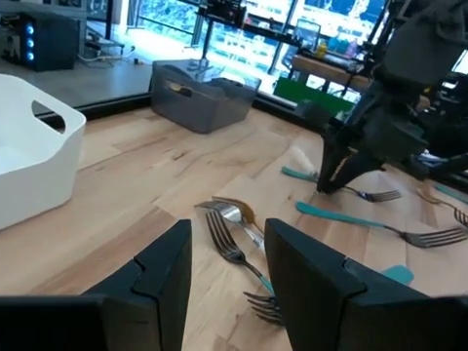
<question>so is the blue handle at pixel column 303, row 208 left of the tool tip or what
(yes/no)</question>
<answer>No</answer>
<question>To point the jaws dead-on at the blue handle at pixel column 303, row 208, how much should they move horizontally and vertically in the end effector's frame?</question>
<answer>119 millimetres right, then 113 millimetres down</answer>
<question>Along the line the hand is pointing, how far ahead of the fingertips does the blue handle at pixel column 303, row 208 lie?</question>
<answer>260 millimetres</answer>
